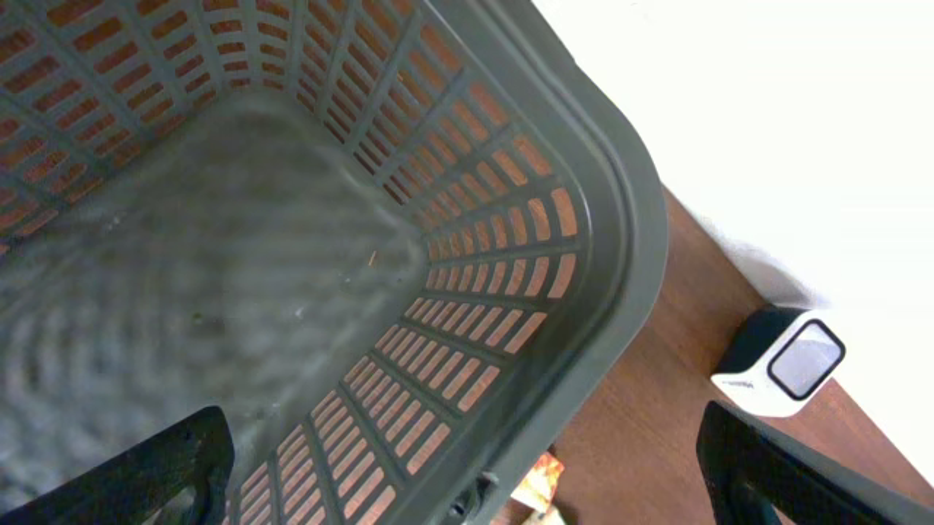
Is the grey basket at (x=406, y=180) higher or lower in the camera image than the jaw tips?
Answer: higher
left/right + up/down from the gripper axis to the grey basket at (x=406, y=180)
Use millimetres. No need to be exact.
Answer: left by 49 / down by 33
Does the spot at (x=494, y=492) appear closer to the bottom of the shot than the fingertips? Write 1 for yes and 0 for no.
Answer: 1
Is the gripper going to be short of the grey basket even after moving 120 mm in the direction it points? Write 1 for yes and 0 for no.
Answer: 1
